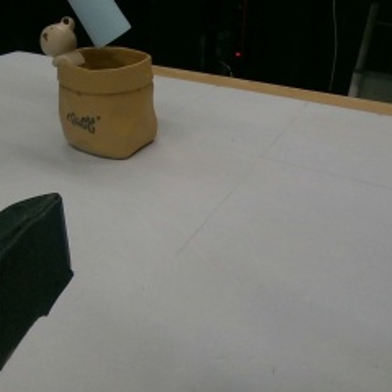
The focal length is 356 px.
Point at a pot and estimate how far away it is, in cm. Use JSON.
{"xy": [107, 102], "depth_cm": 27.5}
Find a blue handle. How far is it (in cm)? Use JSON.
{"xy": [98, 20], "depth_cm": 26.1}
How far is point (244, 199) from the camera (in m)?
0.256
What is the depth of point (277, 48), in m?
1.713
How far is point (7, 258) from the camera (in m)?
0.062
